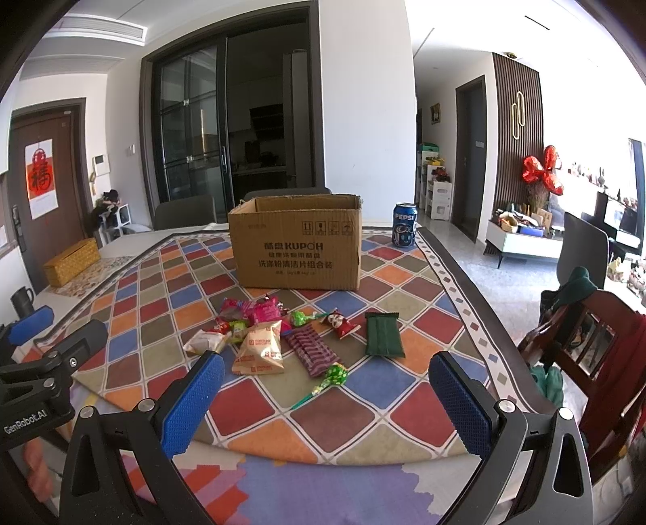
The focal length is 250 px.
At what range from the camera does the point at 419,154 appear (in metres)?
3.545

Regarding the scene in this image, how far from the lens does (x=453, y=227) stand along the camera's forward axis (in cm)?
313.8

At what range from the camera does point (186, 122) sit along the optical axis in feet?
4.807

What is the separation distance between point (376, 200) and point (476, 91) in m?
2.418

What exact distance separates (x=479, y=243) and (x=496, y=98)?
1.701 meters

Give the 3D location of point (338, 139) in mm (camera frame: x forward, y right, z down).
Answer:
(1389, 73, -870)

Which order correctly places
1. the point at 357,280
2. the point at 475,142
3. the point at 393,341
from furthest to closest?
1. the point at 475,142
2. the point at 357,280
3. the point at 393,341

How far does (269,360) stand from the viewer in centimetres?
28.6

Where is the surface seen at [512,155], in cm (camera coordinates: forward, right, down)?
(178.7, 191.6, -126.1)

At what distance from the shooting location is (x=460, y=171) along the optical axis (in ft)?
9.737

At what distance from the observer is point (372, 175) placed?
4.881ft

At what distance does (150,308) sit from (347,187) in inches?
54.76

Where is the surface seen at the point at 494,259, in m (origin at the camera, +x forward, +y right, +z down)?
(2.236, 1.811, -0.200)

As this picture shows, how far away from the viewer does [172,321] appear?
379 millimetres

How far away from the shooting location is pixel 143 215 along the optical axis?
1.755 m

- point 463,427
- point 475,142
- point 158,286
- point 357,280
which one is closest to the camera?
point 463,427

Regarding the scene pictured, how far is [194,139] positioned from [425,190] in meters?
3.329

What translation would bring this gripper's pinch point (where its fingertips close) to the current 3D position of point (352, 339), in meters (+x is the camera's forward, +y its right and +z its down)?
(0.212, 0.035, 0.049)

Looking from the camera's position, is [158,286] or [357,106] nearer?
[158,286]

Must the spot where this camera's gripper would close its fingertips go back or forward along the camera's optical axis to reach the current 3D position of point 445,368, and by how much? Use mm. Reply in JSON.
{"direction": "back", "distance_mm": 40}

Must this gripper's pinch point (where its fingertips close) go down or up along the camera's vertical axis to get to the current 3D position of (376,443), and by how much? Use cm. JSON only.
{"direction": "down", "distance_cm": 12.2}

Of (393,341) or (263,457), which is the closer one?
(263,457)

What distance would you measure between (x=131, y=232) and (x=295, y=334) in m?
2.156

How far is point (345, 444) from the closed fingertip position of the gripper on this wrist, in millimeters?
143

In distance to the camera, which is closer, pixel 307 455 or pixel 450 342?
pixel 307 455

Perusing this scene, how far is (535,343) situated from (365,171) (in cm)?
140.5

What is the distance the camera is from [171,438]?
0.054 meters
